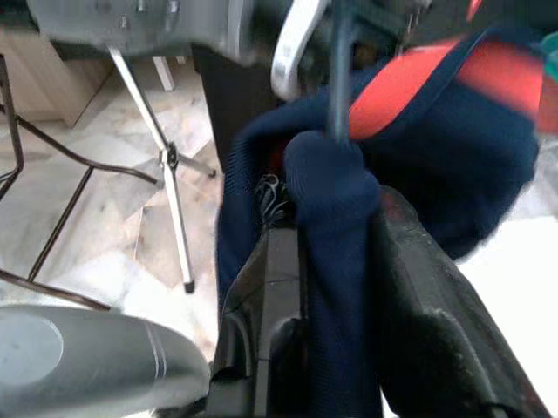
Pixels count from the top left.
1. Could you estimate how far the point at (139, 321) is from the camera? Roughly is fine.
roughly 34 centimetres
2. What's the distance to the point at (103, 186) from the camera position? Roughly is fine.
roughly 122 centimetres
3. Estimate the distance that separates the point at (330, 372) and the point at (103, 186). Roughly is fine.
roughly 132 centimetres
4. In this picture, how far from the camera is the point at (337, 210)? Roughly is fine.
roughly 7 centimetres
